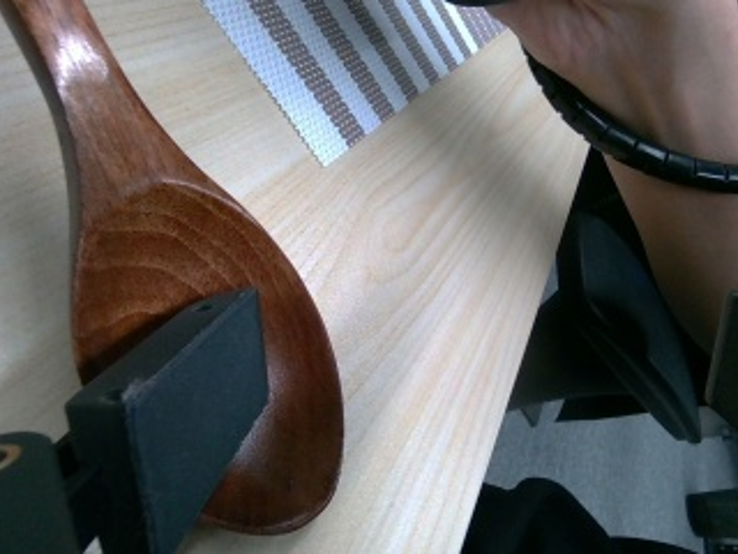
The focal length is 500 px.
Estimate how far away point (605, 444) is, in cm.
169.8
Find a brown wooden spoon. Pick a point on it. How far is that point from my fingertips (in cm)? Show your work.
Where the fingertips would meet: pixel (485, 310), depth ≈ 11.4 cm
Brown wooden spoon: pixel (171, 248), depth ≈ 7.4 cm
Ahead = object depth - fingertip depth = 7.4 - 11.4 = -4.0 cm
Right of the fingertips ≈ -5.0 cm
Down from the fingertips ≈ -1.2 cm
Distance = √(ahead² + right² + down²) = √((-4.0)² + (-5.0)² + (-1.2)²) = 6.5 cm
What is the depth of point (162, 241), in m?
0.073
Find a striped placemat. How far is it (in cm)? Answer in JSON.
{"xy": [347, 56], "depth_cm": 16.2}
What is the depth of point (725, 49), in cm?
16.4
